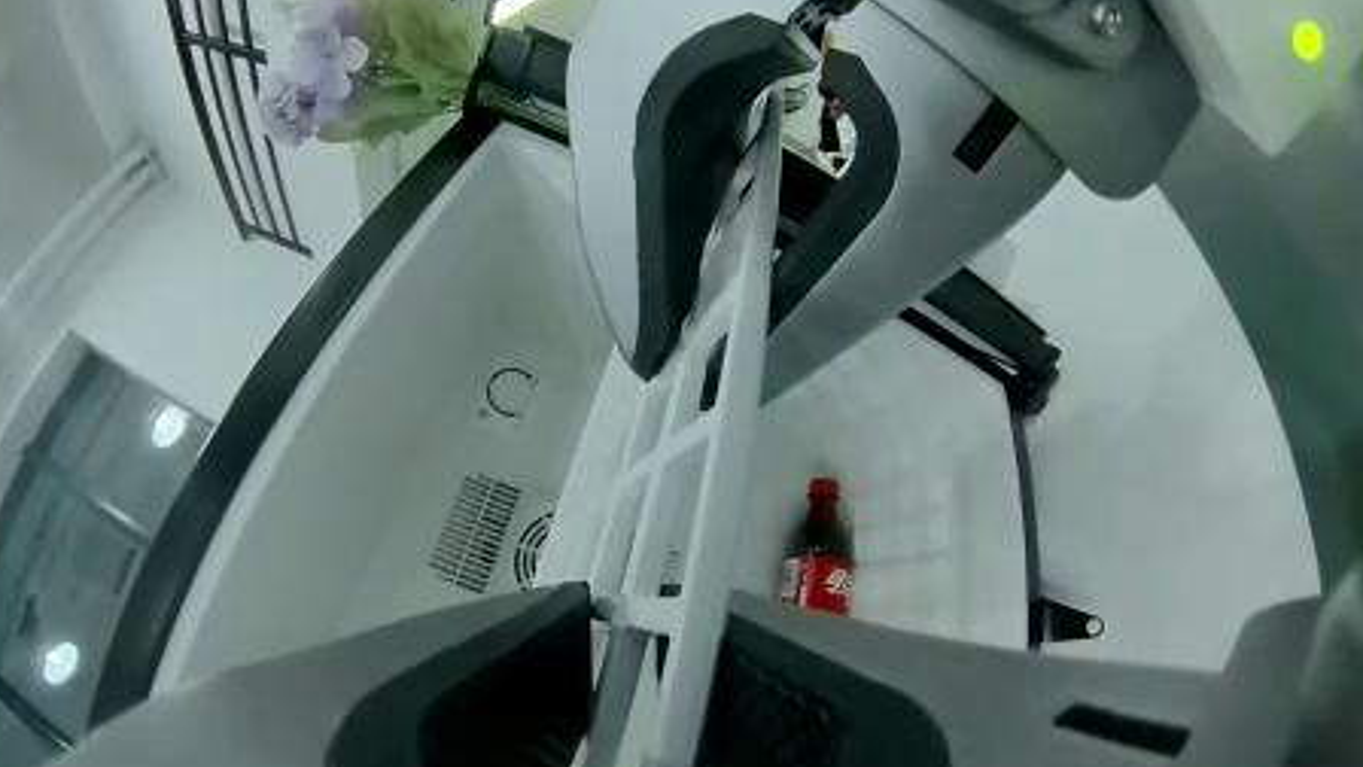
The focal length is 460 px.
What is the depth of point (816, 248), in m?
0.09
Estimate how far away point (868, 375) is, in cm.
34.0
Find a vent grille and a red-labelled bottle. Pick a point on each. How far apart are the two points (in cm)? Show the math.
Vent grille: at (463, 561), depth ≈ 32.8 cm
Red-labelled bottle: at (813, 576), depth ≈ 35.9 cm
Difference across the image ≈ 28.7 cm
Depth difference = 35.9 - 32.8 = 3.1 cm
Straight-line distance = sqrt(difference across the image^2 + depth difference^2) = sqrt(28.7^2 + 3.1^2) = 28.9 cm
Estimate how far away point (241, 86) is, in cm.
185.6
